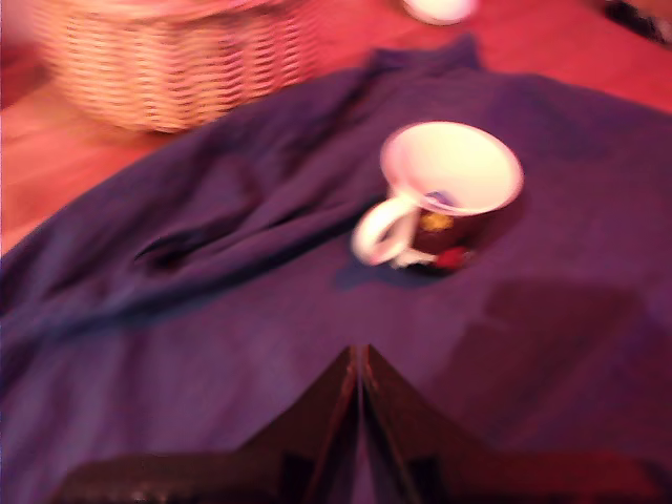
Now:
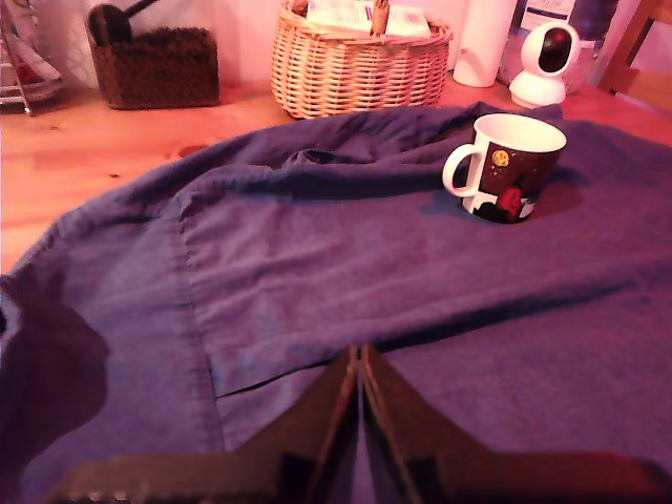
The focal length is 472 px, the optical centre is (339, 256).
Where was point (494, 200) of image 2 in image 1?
[431, 258]
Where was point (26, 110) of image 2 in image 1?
out of view
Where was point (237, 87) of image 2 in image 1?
[18, 63]
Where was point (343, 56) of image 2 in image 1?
[172, 40]
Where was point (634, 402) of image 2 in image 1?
out of view
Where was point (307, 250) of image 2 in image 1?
[188, 436]
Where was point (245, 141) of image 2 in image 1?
[40, 243]
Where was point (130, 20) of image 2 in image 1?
out of view
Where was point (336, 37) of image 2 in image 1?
[147, 13]
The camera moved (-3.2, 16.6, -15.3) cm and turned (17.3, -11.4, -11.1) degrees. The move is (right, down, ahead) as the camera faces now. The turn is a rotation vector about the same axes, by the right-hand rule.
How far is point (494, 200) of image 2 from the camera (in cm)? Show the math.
Same point in image 1: (431, 258)
Lens distortion: small
Corrected for the turn = (431, 258) rotated by (-17.3, 11.4, 11.1) degrees = (525, 440)
Disparity in y = 440 − 200 = 240 px
Pixels from centre = 440 − 256 = 184 px
Depth = (focal length × move down − pixels from centre × move ahead) ÷ disparity = (472 × 16.6 − 184 × (-15.3)) ÷ 240 = (7835.2 − (-2815.2)) ÷ 240 = 10650.4 ÷ 240 = 44.4 cm
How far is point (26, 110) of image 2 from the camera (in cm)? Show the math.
Same point in image 1: out of view, so can't triangulate
Estimated depth ≈ 55.9 cm
